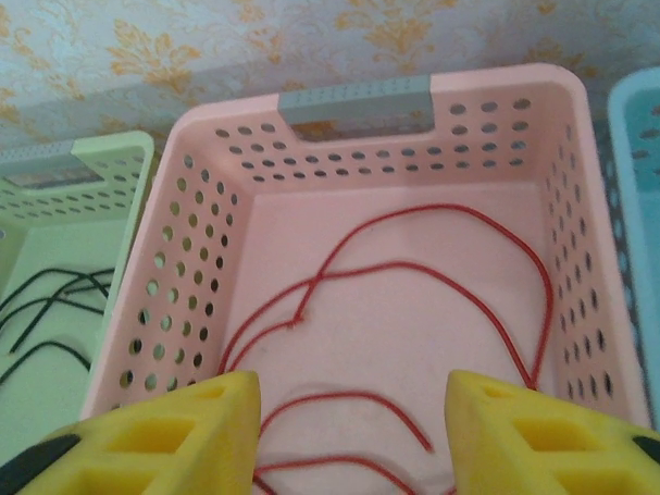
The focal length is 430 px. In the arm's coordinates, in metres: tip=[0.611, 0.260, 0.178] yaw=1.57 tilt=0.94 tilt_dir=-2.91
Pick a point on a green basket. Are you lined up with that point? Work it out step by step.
Green basket: at (71, 195)
Going straight down, the gripper lands at: (438, 416)
Gap right in the picture ≈ -0.243 m
Gap up in the picture ≈ 0.147 m
Picture right, in the arm's axes = (cos(yaw), sin(yaw)) = (cos(1.57), sin(1.57)) = (0.001, 1.000)
Picture up, in the arm's axes = (-sin(yaw), cos(yaw)) = (-1.000, 0.001)
Move = gap right · picture right + gap up · picture up = -0.243 · (0.001, 1.000) + 0.147 · (-1.000, 0.001) = (-0.147, -0.243) m
Target = tip + move = (0.611, 0.260) + (-0.147, -0.243) = (0.464, 0.017) m
Distance to move = √((-0.147)² + (-0.243)²) = 0.284 m
Lined up (within 0.02 m)? 0.284 ≥ 0.02, so no
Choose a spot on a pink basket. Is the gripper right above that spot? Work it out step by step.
Pink basket: at (252, 203)
Going straight down, the gripper lands at: (438, 416)
Gap right in the picture ≈ -0.116 m
Gap up in the picture ≈ 0.138 m
Picture right, in the arm's axes = (cos(yaw), sin(yaw)) = (cos(1.57), sin(1.57)) = (0.001, 1.000)
Picture up, in the arm's axes = (-sin(yaw), cos(yaw)) = (-1.000, 0.001)
Move = gap right · picture right + gap up · picture up = -0.116 · (0.001, 1.000) + 0.138 · (-1.000, 0.001) = (-0.138, -0.116) m
Target = tip + move = (0.611, 0.260) + (-0.138, -0.116) = (0.473, 0.144) m
Distance to move = √((-0.138)² + (-0.116)²) = 0.180 m
Lined up (within 0.02 m)? 0.180 ≥ 0.02, so no
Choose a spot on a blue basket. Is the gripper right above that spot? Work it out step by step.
Blue basket: at (648, 165)
Going straight down, the gripper lands at: (438, 416)
Gap right in the picture ≈ 0.118 m
Gap up in the picture ≈ 0.111 m
Picture right, in the arm's axes = (cos(yaw), sin(yaw)) = (cos(1.57), sin(1.57)) = (0.001, 1.000)
Picture up, in the arm's axes = (-sin(yaw), cos(yaw)) = (-1.000, 0.001)
Move = gap right · picture right + gap up · picture up = 0.118 · (0.001, 1.000) + 0.111 · (-1.000, 0.001) = (-0.111, 0.118) m
Target = tip + move = (0.611, 0.260) + (-0.111, 0.118) = (0.500, 0.378) m
Distance to move = √((-0.111)² + 0.118²) = 0.162 m
Lined up (within 0.02 m)? 0.162 ≥ 0.02, so no
